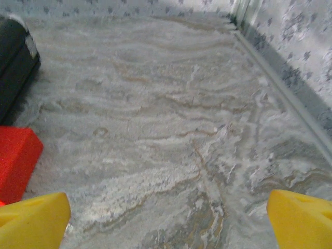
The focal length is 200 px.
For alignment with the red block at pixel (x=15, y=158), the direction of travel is left.
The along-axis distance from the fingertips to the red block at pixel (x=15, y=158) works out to 0.060 m.
